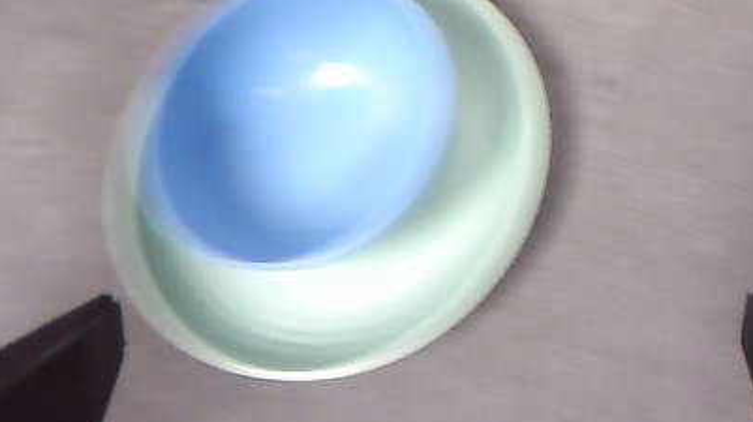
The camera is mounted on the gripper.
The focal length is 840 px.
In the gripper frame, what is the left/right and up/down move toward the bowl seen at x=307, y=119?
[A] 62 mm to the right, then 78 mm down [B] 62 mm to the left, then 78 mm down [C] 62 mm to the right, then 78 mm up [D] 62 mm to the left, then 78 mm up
[B]

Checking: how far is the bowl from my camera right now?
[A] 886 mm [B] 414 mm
[B]

